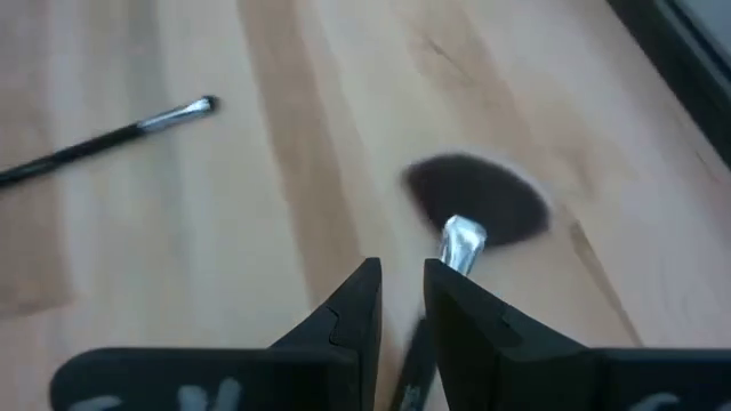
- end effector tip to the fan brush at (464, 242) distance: 6.6 cm
